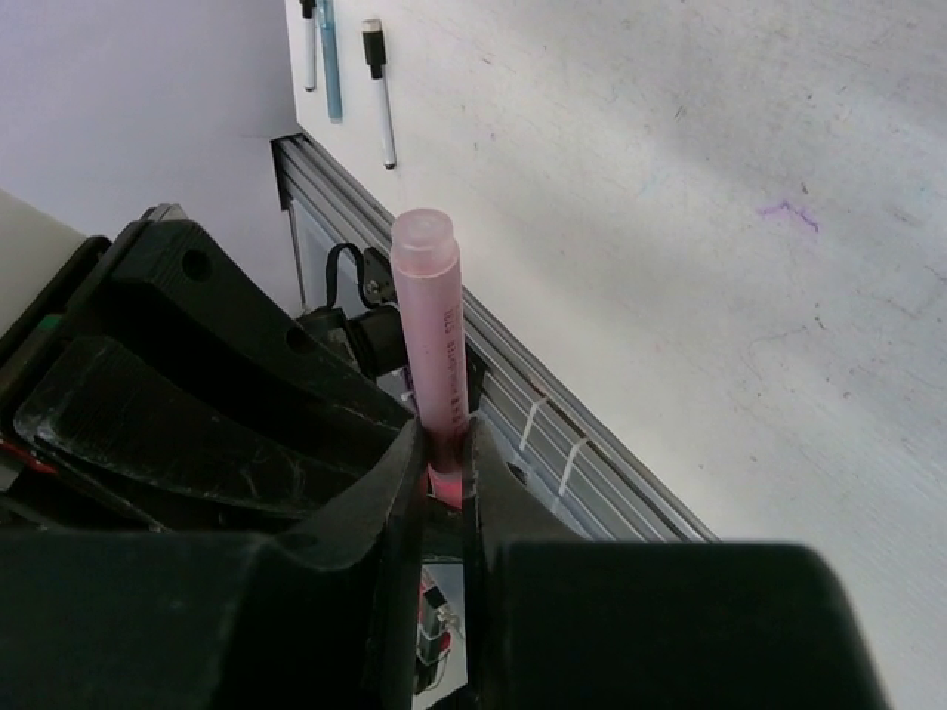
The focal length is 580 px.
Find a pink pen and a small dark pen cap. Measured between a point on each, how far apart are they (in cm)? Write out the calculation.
Pink pen: pixel (425, 252), depth ≈ 9.8 cm
Small dark pen cap: pixel (373, 37), depth ≈ 43.1 cm
Offset in the image plane ≈ 23.5 cm
Depth offset = 43.1 − 9.8 = 33.3 cm
Straight-line distance = √(offset in the image plane² + depth offset²) = √(23.5² + 33.3²) = 40.8 cm
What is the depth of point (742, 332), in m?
0.279
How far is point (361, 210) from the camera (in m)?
0.618
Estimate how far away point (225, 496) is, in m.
0.131
